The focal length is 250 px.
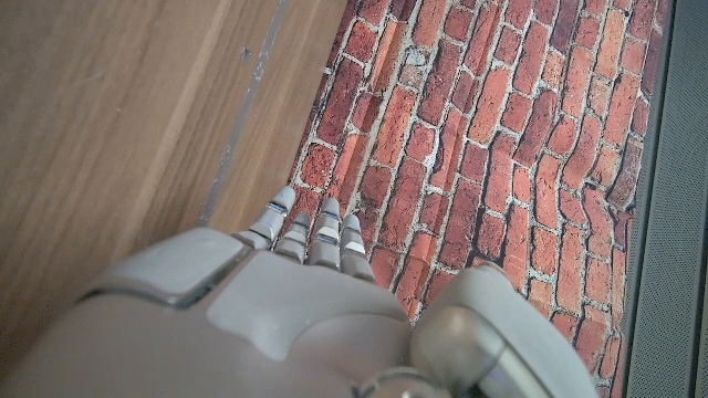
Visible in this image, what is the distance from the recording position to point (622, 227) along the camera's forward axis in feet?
2.013

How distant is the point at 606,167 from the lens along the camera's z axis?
0.634 metres

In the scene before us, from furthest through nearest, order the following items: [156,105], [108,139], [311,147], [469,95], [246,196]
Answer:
[469,95], [311,147], [246,196], [156,105], [108,139]

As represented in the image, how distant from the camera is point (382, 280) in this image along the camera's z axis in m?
0.547

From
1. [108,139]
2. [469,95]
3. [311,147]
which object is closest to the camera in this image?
[108,139]

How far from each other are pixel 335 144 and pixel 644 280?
150.4cm

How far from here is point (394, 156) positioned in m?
0.559

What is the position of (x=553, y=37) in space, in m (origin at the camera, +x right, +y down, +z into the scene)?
(0.507, -0.410, 0.639)

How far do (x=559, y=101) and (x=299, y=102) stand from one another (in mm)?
647

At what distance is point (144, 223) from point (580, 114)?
0.879 m

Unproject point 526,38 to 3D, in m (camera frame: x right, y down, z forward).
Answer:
(0.426, -0.399, 0.626)

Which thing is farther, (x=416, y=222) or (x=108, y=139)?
(x=416, y=222)

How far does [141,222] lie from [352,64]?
0.526 meters

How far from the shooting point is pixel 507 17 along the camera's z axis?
2.048ft

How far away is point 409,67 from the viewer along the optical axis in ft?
1.912

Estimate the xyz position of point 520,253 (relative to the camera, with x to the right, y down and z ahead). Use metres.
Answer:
(0.364, 0.095, 0.553)

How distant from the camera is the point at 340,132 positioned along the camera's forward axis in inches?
21.73

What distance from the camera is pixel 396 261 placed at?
54.3 centimetres

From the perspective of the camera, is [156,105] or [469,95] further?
[469,95]

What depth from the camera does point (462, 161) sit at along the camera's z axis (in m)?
0.581

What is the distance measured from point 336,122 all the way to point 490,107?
380 mm

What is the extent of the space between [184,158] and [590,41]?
3.142 ft

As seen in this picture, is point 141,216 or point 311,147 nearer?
point 141,216
